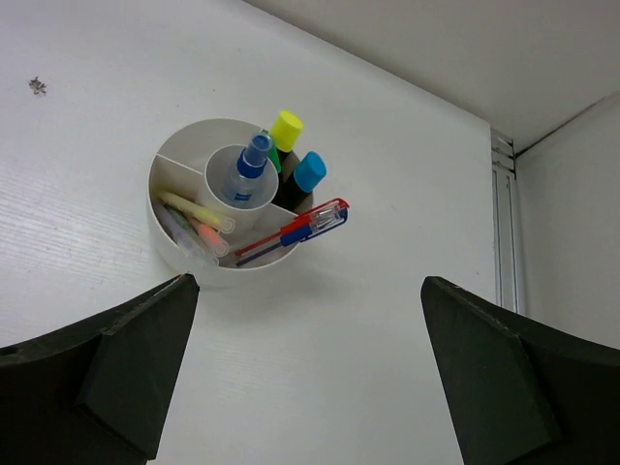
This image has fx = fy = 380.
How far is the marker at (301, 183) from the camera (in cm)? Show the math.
Real size ~ 2.4 cm
Edges: (291, 175), (311, 191)
Size in pixels = sqrt((311 - 291)**2 + (191 - 175)**2) = 26 px
Depth = focal length * real size / size in pixels = 380 * 2.4 / 26 = 35.1 cm
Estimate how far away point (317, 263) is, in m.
0.446
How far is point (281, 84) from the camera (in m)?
0.519
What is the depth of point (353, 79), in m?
0.576
